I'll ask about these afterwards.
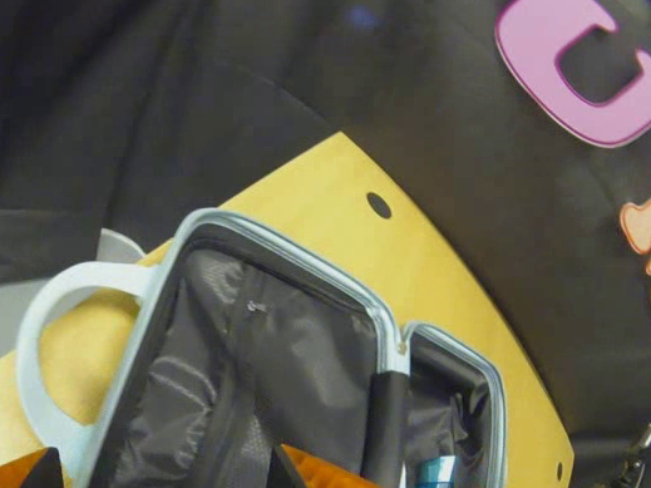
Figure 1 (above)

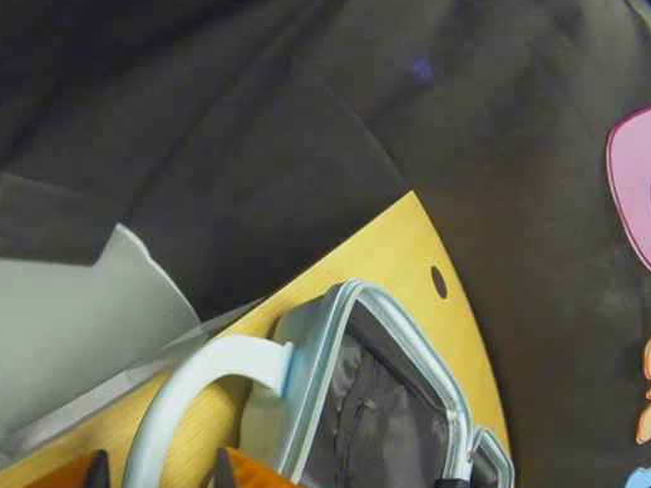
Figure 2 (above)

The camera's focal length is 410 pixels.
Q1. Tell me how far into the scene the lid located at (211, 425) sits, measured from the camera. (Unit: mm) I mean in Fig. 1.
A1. 217 mm

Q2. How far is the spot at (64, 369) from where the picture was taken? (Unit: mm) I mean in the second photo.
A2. 648 mm

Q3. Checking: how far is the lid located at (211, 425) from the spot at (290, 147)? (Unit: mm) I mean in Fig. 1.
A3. 679 mm

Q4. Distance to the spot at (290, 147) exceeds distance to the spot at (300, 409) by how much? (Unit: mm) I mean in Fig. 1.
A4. 528 mm

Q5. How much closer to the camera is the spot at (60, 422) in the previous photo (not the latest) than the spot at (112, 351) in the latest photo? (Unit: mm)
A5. 595 mm

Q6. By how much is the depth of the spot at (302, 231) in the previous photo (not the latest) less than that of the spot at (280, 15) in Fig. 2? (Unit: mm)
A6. 77 mm

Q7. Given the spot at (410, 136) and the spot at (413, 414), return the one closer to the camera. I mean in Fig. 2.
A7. the spot at (413, 414)

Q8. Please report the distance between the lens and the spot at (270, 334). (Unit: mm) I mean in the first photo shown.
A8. 295 mm

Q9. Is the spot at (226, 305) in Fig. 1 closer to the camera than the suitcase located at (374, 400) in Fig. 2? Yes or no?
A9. no

